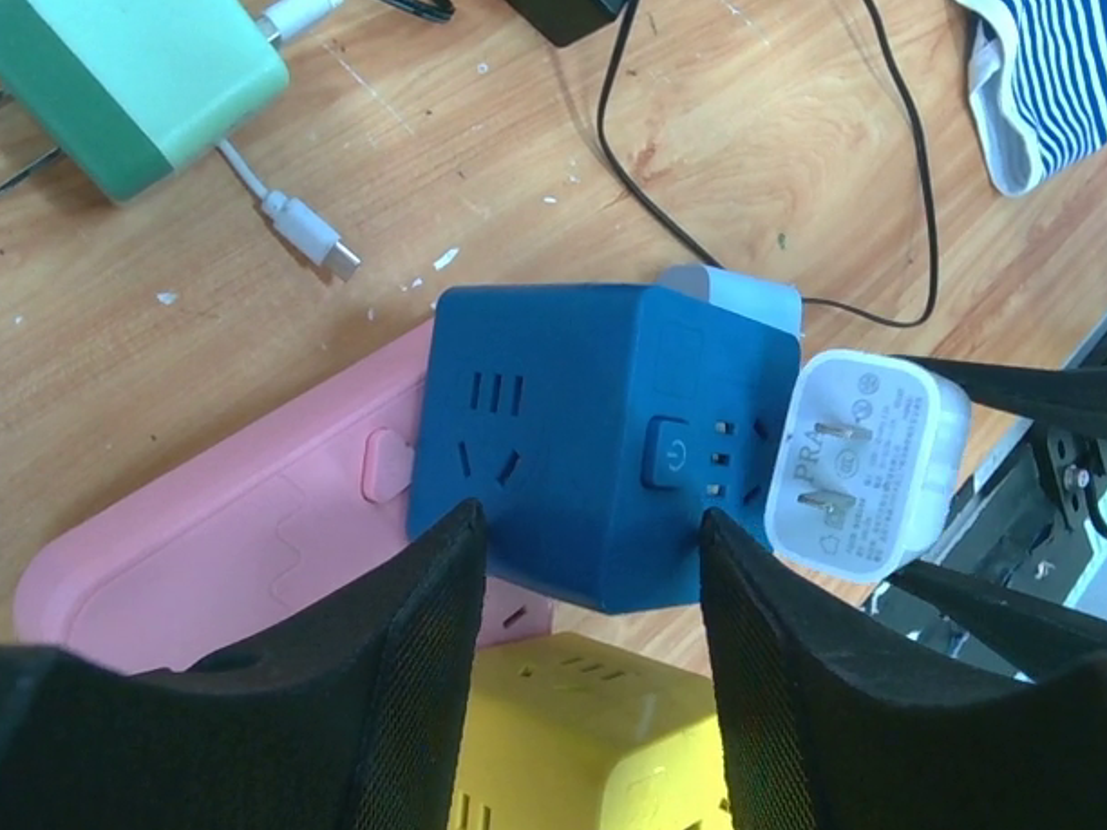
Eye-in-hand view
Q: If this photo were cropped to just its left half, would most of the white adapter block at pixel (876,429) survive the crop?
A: no
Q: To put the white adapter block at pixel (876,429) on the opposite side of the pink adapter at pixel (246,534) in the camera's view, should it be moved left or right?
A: left
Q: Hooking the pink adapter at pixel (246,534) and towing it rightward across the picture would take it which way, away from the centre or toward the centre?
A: toward the centre
